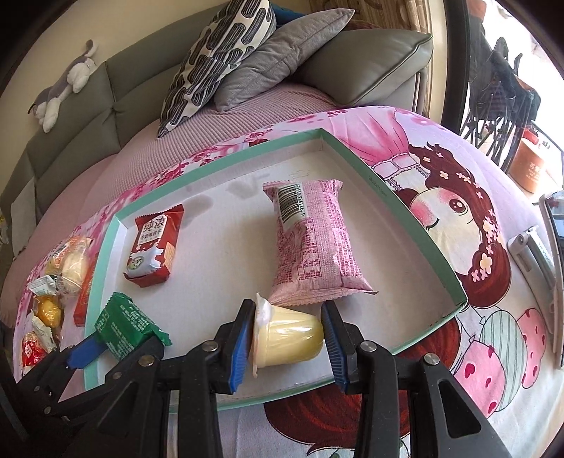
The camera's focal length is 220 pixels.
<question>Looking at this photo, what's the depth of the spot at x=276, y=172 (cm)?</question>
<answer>23.0</answer>
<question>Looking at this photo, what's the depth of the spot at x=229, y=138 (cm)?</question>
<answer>32.5</answer>
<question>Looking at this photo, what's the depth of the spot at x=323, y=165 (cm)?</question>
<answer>22.0</answer>
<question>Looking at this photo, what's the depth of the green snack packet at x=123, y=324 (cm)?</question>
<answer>11.8</answer>
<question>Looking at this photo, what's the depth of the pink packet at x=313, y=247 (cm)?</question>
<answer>12.2</answer>
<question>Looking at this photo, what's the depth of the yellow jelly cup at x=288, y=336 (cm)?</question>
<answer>9.9</answer>
